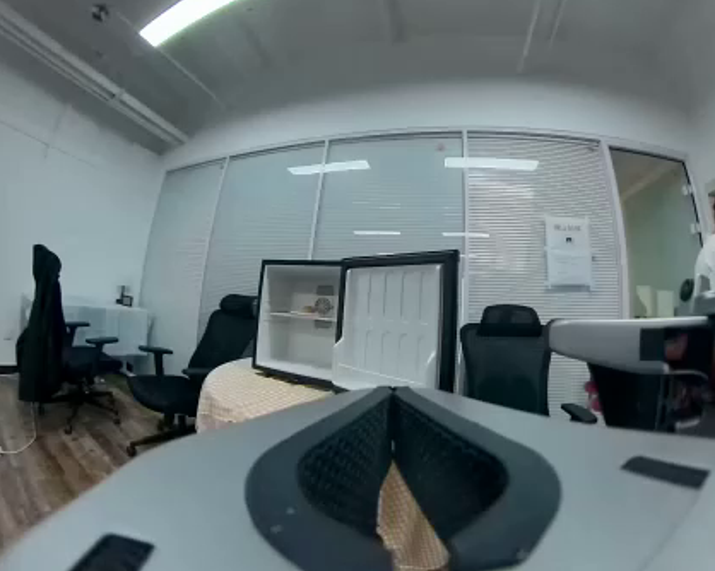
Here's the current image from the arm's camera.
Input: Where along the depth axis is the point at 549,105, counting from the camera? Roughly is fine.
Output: 141 cm
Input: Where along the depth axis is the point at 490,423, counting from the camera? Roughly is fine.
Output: 7 cm
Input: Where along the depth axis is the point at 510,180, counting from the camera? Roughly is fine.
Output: 150 cm
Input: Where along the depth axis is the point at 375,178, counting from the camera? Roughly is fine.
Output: 180 cm
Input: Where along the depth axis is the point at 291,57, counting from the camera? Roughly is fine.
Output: 222 cm
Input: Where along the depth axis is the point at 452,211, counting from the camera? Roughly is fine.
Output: 160 cm
